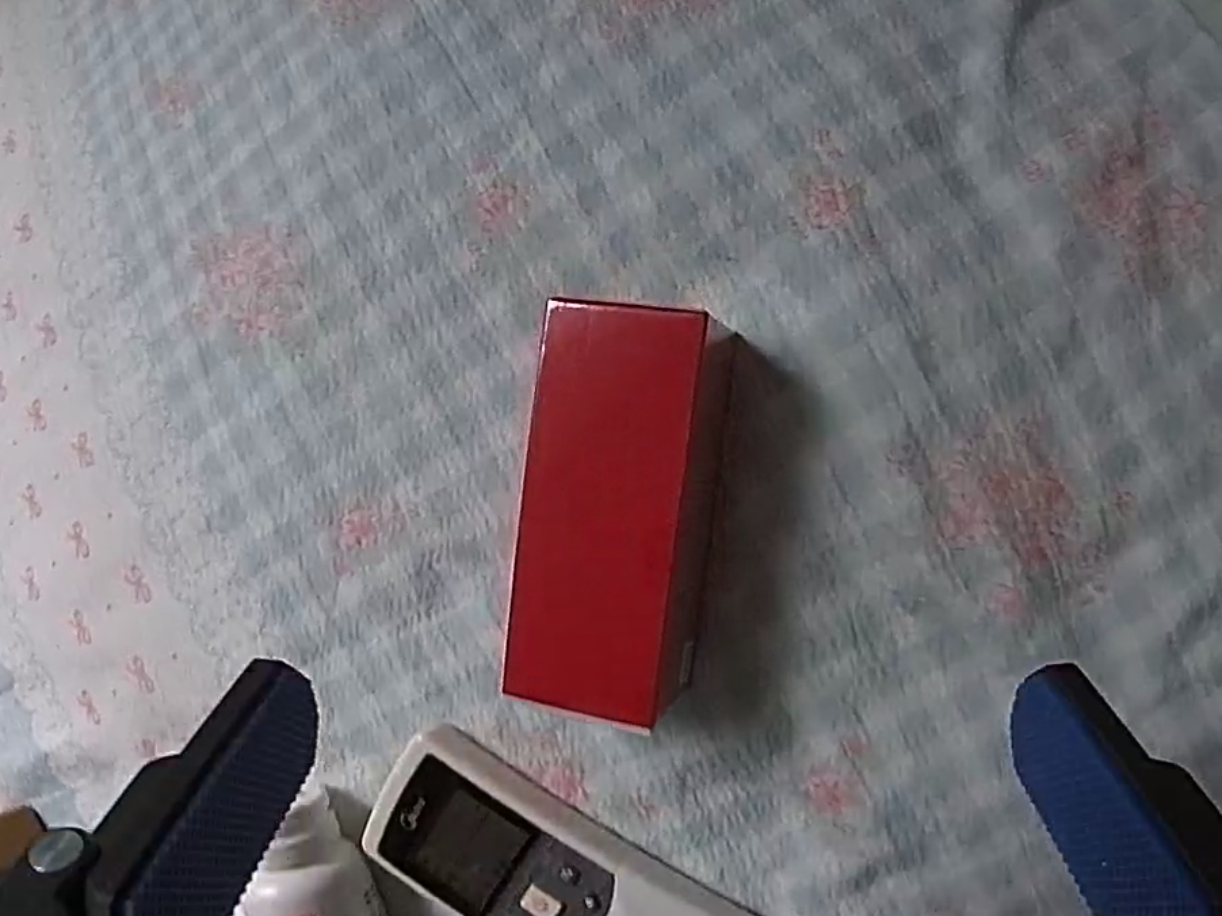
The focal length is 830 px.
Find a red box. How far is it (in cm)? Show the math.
Location: (629, 381)
Edge pixels: (591, 716), (641, 306)
Size in pixels = sqrt((641 - 591)^2 + (716 - 306)^2) = 413 px
Actual size ≈ 10.5 cm
Distance from the camera = focal length * actual size / size in pixels = 830 * 10.5 / 413 = 21.1 cm
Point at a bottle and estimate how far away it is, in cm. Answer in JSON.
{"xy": [313, 907], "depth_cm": 22.6}
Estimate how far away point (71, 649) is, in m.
0.294
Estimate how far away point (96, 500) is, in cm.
28.8
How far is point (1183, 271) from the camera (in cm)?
20.4
